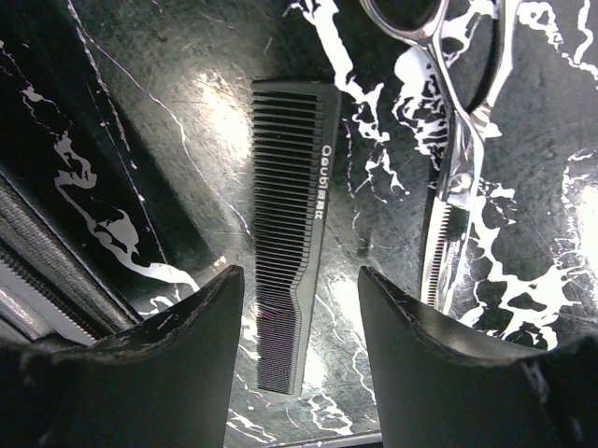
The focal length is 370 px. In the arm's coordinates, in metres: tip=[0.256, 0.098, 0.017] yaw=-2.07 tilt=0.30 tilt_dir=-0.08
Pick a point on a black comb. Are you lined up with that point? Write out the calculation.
Black comb: pixel (295, 114)
Going straight down, the gripper lands at: (301, 258)
Gap right in the image ≈ -0.001 m
Gap up in the image ≈ 0.062 m
Image right, in the arm's axes = (cos(yaw), sin(yaw)) = (cos(-2.07), sin(-2.07)) = (-0.479, -0.878)
Image up, in the arm's axes = (-sin(yaw), cos(yaw)) = (0.878, -0.479)
Move = gap right × image right + gap up × image up = -0.001 × (-0.479, -0.878) + 0.062 × (0.878, -0.479) = (0.055, -0.029) m
Target = tip + move = (0.256, 0.098) + (0.055, -0.029) = (0.311, 0.069) m
Distance to move = √(0.055² + (-0.029)²) = 0.062 m
Lined up (within 0.02 m)? 0.062 ≥ 0.02, so no
